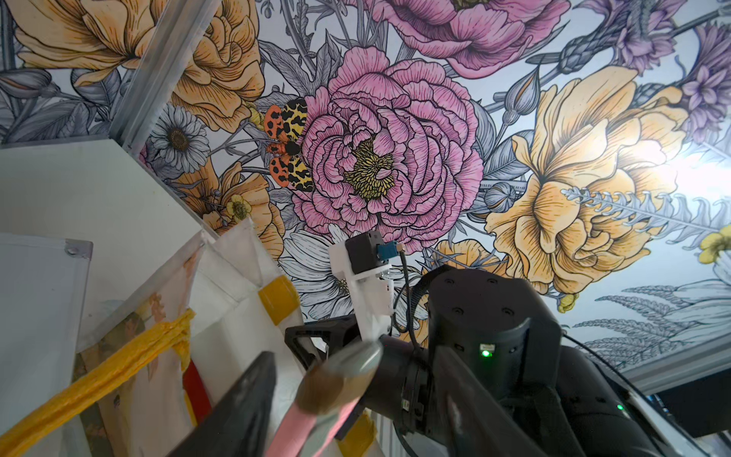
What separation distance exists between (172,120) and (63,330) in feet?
1.487

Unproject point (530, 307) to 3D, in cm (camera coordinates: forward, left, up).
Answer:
(15.1, -10.2, -4.8)

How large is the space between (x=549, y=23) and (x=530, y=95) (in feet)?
0.289

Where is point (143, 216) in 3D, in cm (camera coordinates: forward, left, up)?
(43.9, 36.7, 0.8)

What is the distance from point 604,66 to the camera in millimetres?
380

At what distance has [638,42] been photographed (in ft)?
1.195

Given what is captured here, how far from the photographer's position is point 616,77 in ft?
1.255

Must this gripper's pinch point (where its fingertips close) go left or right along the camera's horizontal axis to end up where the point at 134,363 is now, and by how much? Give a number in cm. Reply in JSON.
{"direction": "left", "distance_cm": 12.7}

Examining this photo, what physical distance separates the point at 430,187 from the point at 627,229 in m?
0.357

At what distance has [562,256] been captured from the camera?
494 mm

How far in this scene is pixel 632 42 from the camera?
365 millimetres

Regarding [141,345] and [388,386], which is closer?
[141,345]

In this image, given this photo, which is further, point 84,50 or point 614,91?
point 614,91

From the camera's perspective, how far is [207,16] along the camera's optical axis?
424mm

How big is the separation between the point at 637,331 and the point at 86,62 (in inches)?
42.21

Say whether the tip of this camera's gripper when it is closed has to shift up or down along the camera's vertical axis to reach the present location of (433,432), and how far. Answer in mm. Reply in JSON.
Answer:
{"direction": "down", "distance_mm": 92}

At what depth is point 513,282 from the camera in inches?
6.78

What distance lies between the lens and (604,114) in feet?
1.318

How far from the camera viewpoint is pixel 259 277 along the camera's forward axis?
0.288 m

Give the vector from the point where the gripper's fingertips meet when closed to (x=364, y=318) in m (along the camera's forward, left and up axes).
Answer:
(0.128, -0.005, -0.028)

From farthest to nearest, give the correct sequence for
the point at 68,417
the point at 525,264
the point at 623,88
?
the point at 525,264 > the point at 623,88 > the point at 68,417

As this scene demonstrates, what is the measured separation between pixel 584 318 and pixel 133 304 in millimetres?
754

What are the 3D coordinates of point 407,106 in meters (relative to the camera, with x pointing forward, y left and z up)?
(0.436, -0.084, 0.183)

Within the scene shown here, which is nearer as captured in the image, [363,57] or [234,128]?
[363,57]

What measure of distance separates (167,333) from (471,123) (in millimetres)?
468

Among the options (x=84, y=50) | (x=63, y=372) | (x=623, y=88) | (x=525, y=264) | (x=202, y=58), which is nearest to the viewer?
(x=63, y=372)

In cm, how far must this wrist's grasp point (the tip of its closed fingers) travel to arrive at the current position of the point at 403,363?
13.1
